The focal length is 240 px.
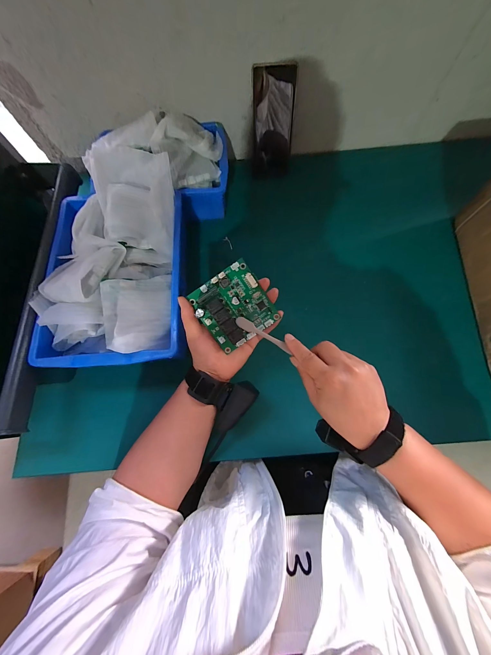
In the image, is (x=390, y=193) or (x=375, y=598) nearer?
(x=375, y=598)

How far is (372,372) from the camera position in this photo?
260mm

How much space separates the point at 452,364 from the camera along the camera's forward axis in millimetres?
383

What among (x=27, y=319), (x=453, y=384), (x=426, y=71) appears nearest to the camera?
(x=27, y=319)

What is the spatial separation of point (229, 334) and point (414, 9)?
0.565 meters

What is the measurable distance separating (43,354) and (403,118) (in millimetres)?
766

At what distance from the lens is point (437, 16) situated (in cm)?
36.3

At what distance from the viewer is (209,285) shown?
30.2 cm

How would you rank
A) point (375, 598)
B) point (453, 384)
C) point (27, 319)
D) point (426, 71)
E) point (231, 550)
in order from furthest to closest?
point (426, 71) > point (453, 384) > point (27, 319) > point (231, 550) > point (375, 598)

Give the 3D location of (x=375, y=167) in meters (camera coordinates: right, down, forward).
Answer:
(0.273, -0.335, 0.499)

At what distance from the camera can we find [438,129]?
50.0 centimetres

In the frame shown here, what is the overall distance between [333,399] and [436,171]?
0.538 metres

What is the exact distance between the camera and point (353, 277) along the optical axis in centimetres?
43.7

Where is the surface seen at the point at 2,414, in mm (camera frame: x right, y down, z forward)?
(-299, 107, 293)

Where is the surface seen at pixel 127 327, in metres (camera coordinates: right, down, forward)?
(-0.153, 0.000, 0.310)

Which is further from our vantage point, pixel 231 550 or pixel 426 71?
pixel 426 71

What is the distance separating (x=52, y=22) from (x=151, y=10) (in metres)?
0.137

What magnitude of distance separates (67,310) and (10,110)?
408mm

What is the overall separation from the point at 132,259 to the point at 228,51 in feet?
1.216

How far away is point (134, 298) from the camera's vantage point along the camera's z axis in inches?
12.67

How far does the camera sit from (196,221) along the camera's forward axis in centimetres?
47.3

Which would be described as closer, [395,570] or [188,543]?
[395,570]

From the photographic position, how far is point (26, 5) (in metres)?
0.315
